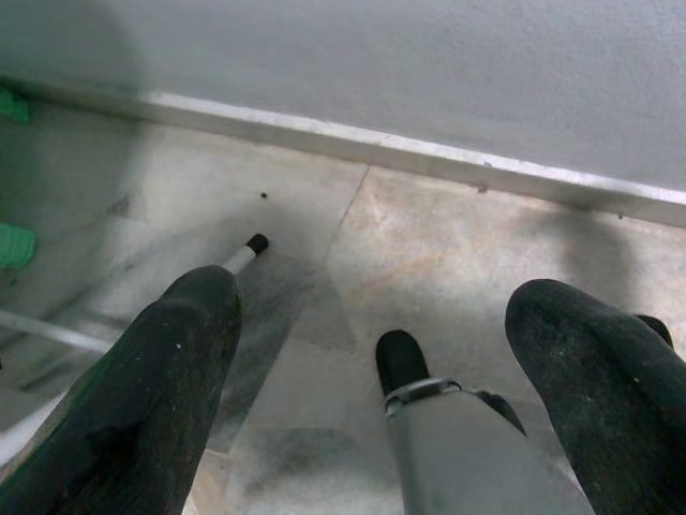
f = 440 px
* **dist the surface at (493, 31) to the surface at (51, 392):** 80 cm.
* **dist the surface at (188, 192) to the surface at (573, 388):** 75 cm.
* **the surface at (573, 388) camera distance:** 8 cm.
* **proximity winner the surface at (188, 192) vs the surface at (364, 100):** The surface at (364, 100).
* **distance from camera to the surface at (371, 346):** 65 cm.
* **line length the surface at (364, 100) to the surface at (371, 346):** 35 cm.
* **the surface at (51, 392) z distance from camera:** 69 cm.
